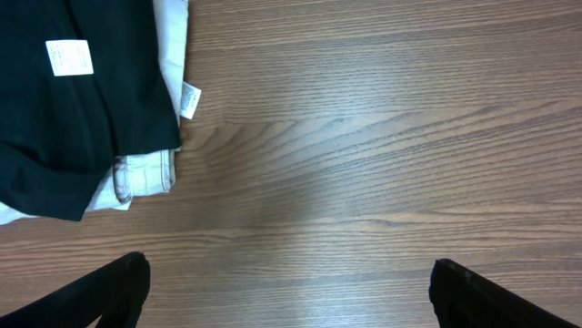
Input: How much lateral travel brings the tool tip in line with the cloth at pixel (140, 177)? I need it in centimeters.
Output: left by 14.9 cm
Input: How much lateral travel brings the tool tip in line with the small white label at pixel (69, 55)? I need it in centimeters.
Output: left by 17.5 cm
Input: Tell me the along-axis distance from the gripper's tips to the small white label at pixel (69, 55). I need it in centimeters.
Output: 17.4 cm
Input: If the gripper moves 30 cm in the direction it points, is it still short of the cloth at pixel (140, 177), or not? (yes/no)
Output: no
Input: Please tell me how far I should go up or down in the gripper's frame to center on the small white label at pixel (69, 55). I need it in centimeters.
Output: up by 4.9 cm
